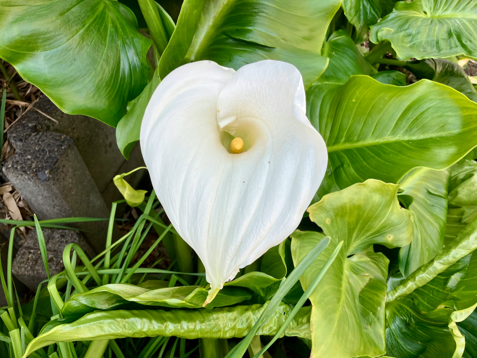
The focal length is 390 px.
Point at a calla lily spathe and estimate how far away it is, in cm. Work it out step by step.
Position in the image: (224, 178)
Opposite edges: (228, 69), (232, 279)
Span in the image = sqrt((232 - 228)**2 + (279 - 69)**2) = 210 px
True span ~ 13.9 cm
Distance = focal length * true span / span in the image = 390 * 13.9 / 210 = 25.8 cm
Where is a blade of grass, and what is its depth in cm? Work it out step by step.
Position in the image: (140, 271)
Opposite edges: (76, 272), (204, 273)
Span in the image = sqrt((204 - 76)**2 + (273 - 272)**2) = 128 px
True span ~ 11.4 cm
Distance = focal length * true span / span in the image = 390 * 11.4 / 128 = 34.7 cm
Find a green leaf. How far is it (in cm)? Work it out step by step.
Position in the image: (149, 298)
Opposite edges: (66, 302), (250, 293)
Span in the image = sqrt((250 - 66)**2 + (302 - 293)**2) = 184 px
True span ~ 13.1 cm
Distance = focal length * true span / span in the image = 390 * 13.1 / 184 = 27.8 cm
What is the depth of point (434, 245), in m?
0.382
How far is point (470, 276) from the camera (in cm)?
33.5
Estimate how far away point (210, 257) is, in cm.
24.8
